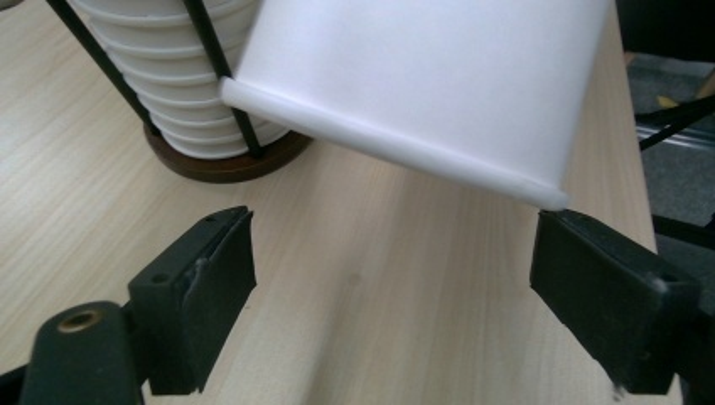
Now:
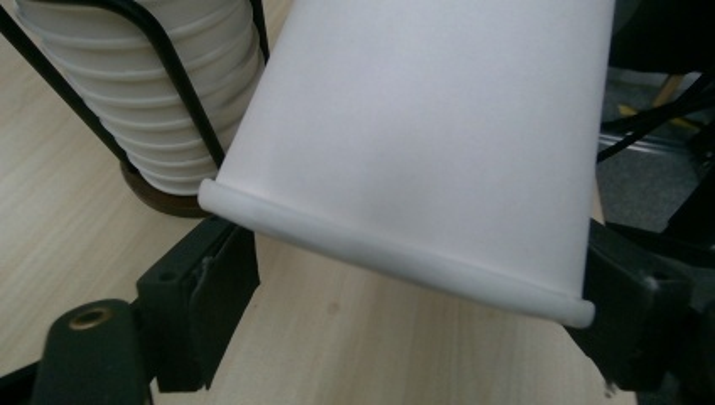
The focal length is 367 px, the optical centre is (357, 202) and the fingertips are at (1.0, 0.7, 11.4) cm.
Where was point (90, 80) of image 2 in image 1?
[110, 26]
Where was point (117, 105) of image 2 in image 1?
[139, 55]
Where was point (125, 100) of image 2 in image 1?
[147, 49]
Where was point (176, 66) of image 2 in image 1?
[199, 10]
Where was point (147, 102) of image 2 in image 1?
[170, 52]
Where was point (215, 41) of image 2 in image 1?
out of view
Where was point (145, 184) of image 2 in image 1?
[168, 147]
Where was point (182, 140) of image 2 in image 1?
[206, 97]
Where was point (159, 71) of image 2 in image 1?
[182, 17]
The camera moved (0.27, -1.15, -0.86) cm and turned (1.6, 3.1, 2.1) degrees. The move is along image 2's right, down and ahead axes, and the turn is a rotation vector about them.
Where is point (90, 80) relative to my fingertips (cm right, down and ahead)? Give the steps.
Same point in image 1: (110, 26)
Lens distortion: small
With the camera's turn undone = (110, 26) rotated by (-1.6, -3.1, -2.1) degrees = (77, 42)
Parallax in y = 42 - 80 = -38 px
Pixels from centre = 42 - 202 = -160 px
Depth = (focal length * move down - pixels from centre * move ahead) / parallax = (367 * (-1.15) - (-160) * (-0.86)) / (-38) = (-422.05 - 137.6) / (-38) = -559.65 / (-38) = 14.7 cm
Right of the camera: about -10.8 cm
Down from the camera: about -5.0 cm
Offset = (right, down, depth) - fingertips = (-10.8, -5.0, 14.7) - (1.0, 0.7, 11.4) = (-11.8, -5.7, 3.3) cm
Between the fingers? no
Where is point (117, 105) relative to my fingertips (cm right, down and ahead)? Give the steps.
Same point in image 1: (139, 55)
Lens distortion: small
With the camera's turn undone = (139, 55) rotated by (-1.6, -3.1, -2.1) degrees = (108, 70)
Parallax in y = 70 - 105 = -35 px
Pixels from centre = 70 - 202 = -132 px
Depth = (focal length * move down - pixels from centre * move ahead) / parallax = (367 * (-1.15) - (-132) * (-0.86)) / (-35) = (-422.05 - 113.52) / (-35) = -535.57 / (-35) = 15.3 cm
Right of the camera = (x - centre x) * depth / focal length = (117 - 357) * 15.3 / 367 = -10.0 cm
Down from the camera = (y - centre y) * depth / focal length = (105 - 202) * 15.3 / 367 = -4.0 cm
Offset = (right, down, depth) - fingertips = (-10.0, -4.0, 15.3) - (1.0, 0.7, 11.4) = (-11.0, -4.7, 3.9) cm
Between the fingers? no
